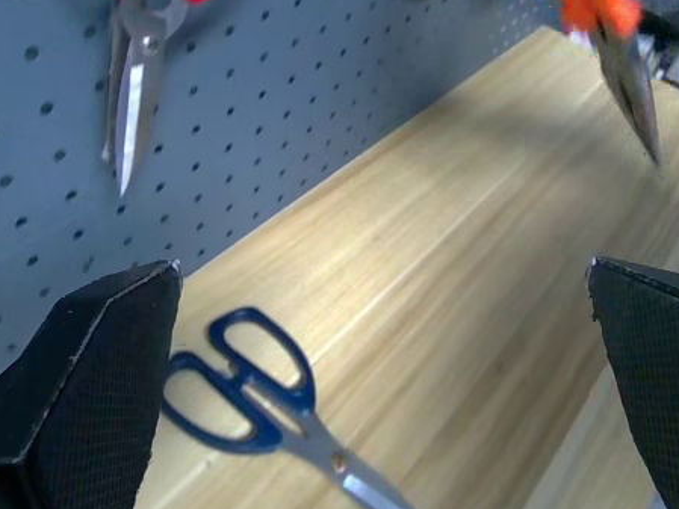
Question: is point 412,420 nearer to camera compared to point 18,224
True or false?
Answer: False

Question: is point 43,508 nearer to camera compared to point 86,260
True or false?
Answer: True

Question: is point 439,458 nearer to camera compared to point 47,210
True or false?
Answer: False

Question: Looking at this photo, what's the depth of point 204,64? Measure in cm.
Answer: ~28.2 cm

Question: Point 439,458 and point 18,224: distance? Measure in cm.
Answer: ~24.0 cm

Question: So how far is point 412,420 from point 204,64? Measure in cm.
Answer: ~21.9 cm

